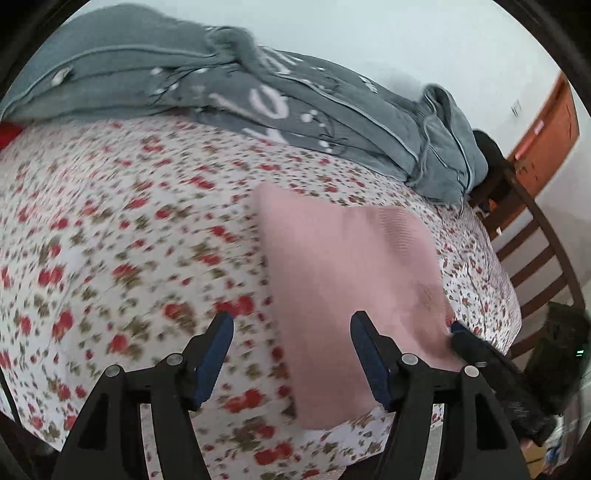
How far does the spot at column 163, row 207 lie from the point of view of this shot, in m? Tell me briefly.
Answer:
0.254 metres or so.
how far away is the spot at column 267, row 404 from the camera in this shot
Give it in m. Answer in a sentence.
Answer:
The depth is 0.175 metres.
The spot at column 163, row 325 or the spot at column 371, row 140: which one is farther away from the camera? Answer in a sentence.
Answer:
That's the spot at column 371, row 140.
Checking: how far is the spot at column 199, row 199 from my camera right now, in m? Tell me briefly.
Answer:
0.285 metres from the camera.
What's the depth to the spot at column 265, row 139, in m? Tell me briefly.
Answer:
0.448 metres or so.
